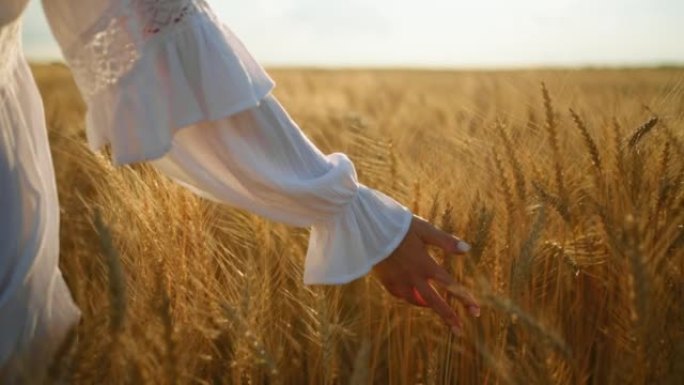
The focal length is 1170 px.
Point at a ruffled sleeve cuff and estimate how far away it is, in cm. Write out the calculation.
Location: (355, 238)
Edges: (304, 279), (399, 203)
Span in pixels = √((399 − 304)² + (279 − 203)²) = 122 px
Real span ≈ 16.0 cm
Depth = focal length × real span ÷ span in pixels = 1170 × 16.0 ÷ 122 = 153.4 cm
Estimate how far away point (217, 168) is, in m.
1.501
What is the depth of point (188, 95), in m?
1.446
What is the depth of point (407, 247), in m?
1.541
